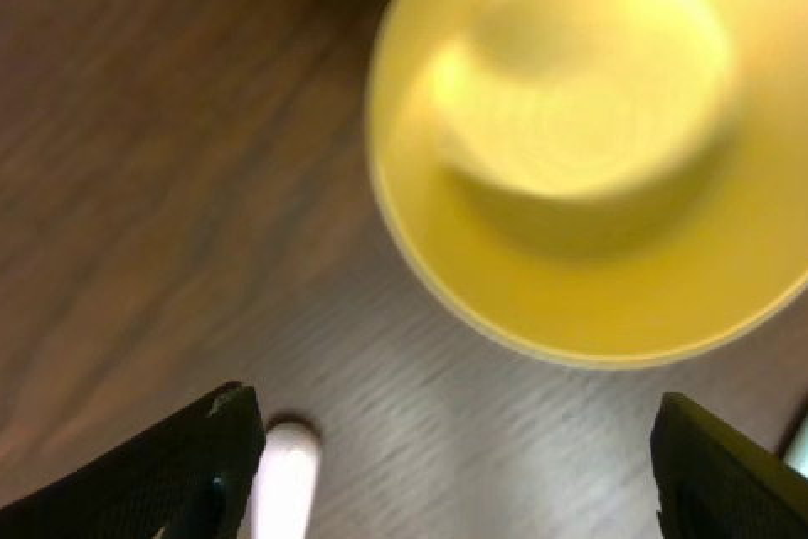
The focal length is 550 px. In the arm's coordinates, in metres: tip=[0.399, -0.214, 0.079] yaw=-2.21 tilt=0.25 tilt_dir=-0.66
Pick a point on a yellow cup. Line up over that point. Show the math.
Yellow cup: at (632, 78)
Going straight down, the gripper lands at: (449, 287)
Gap right in the image: about 0.056 m
Gap up in the image: about 0.069 m
Image right, in the arm's axes = (cos(yaw), sin(yaw)) = (cos(-2.21), sin(-2.21)) = (-0.597, -0.803)
Image up, in the arm's axes = (-sin(yaw), cos(yaw)) = (0.803, -0.597)
Move = gap right * image right + gap up * image up = 0.056 * (-0.597, -0.803) + 0.069 * (0.803, -0.597) = (0.022, -0.086) m
Goal = tip + move = (0.399, -0.214) + (0.022, -0.086) = (0.421, -0.300) m
Distance to move = sqrt(0.022^2 + (-0.086)^2) = 0.089 m
Already lined up (within 0.02 m)? 0.089 >= 0.02, so no
